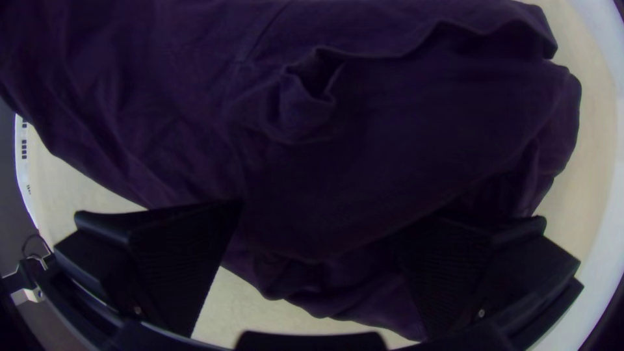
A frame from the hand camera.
The distance between the lens and the surface at x=265, y=59 is 8.6 cm.
Between the surface at x=367, y=177 and the surface at x=265, y=59, the distance is 6.2 cm.
The surface at x=389, y=189 and the surface at x=349, y=258 sit about 3.7 cm from each other.
The camera sees the surface at x=367, y=177 at a depth of 7.9 cm.
Depth comparison of the surface at x=436, y=72 and the surface at x=237, y=254: the farther is the surface at x=237, y=254.
The surface at x=349, y=258 has a depth from the camera of 8.8 cm.
The range from the camera to the surface at x=389, y=189 is 7.7 cm.
